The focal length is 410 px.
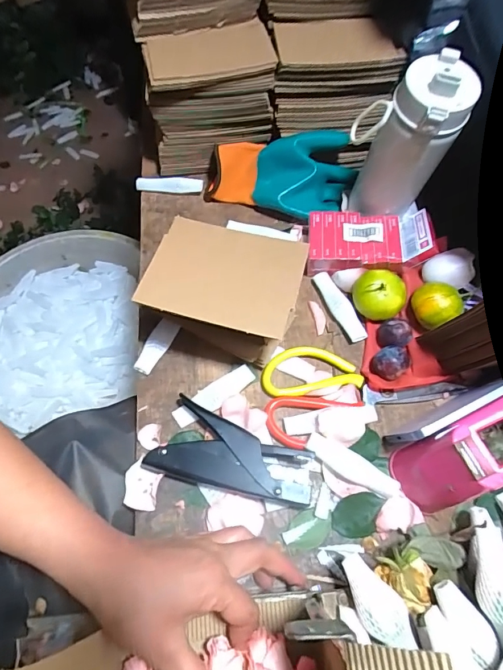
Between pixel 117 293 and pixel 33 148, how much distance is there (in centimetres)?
118.3

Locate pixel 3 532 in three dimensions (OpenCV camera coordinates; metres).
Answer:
(-0.161, 0.128, 0.266)

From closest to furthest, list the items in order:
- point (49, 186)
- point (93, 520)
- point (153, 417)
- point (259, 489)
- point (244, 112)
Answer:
point (93, 520)
point (259, 489)
point (153, 417)
point (244, 112)
point (49, 186)

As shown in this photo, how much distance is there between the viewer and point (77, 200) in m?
1.603

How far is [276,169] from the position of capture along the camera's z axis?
0.503 metres

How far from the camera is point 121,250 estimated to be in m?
1.086

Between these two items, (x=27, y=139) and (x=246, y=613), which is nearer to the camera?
(x=246, y=613)

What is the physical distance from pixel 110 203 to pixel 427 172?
138.1cm

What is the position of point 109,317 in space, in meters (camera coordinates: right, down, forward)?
(-0.362, -0.044, 1.046)

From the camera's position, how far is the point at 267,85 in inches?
17.93

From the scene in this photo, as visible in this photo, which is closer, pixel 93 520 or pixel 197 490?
pixel 93 520

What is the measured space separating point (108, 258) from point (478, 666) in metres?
1.082

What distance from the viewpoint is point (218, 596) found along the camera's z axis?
28.4 cm

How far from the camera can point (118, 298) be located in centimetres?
106.6

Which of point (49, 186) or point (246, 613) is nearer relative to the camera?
point (246, 613)

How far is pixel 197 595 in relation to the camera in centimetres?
27.7

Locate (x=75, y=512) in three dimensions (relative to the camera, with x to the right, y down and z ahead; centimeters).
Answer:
(-12.2, 12.3, 28.5)

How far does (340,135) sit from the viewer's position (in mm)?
489

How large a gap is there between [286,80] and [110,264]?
0.791 meters

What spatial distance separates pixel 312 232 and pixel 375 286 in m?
0.101

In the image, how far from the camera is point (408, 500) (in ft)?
1.211

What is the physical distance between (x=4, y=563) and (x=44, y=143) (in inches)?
76.47

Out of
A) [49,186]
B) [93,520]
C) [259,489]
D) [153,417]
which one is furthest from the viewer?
[49,186]
